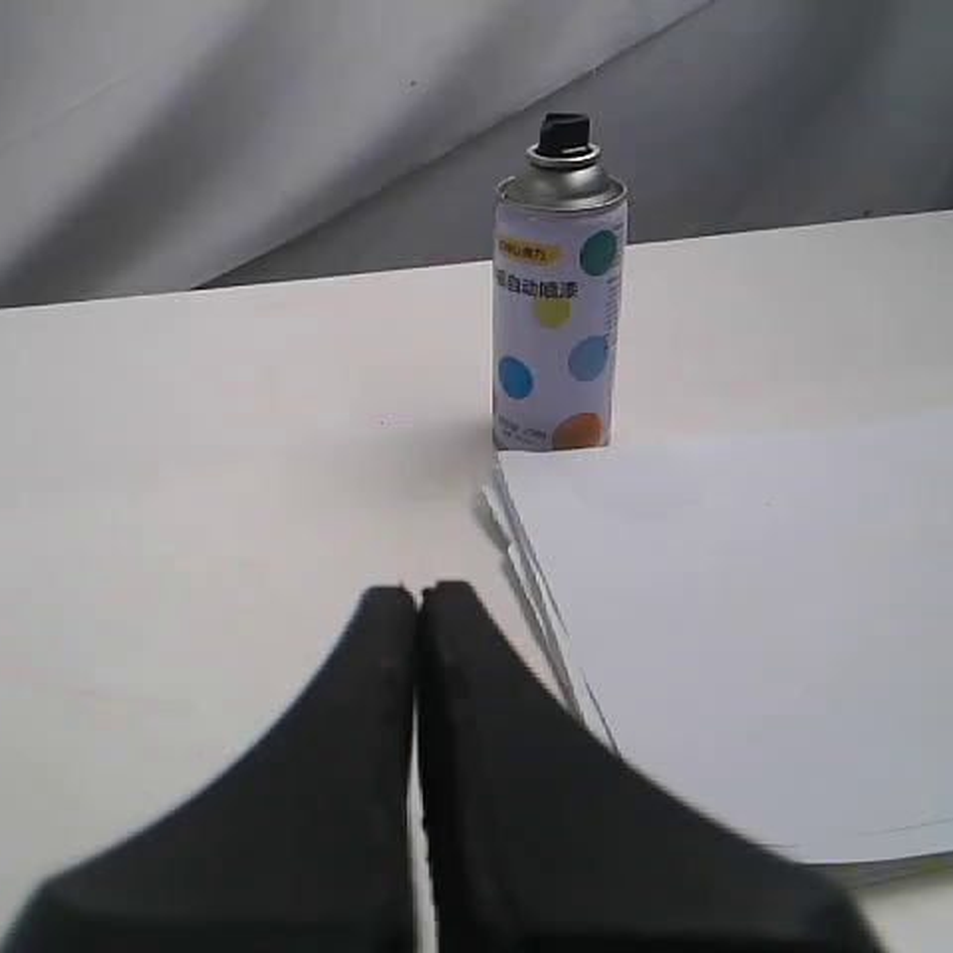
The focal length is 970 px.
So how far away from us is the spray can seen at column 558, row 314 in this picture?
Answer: 43.5 cm
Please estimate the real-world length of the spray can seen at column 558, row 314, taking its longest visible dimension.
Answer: 15.3 cm
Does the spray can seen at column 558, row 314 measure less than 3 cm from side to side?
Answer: Nope
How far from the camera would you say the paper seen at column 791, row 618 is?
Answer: 37.3 cm
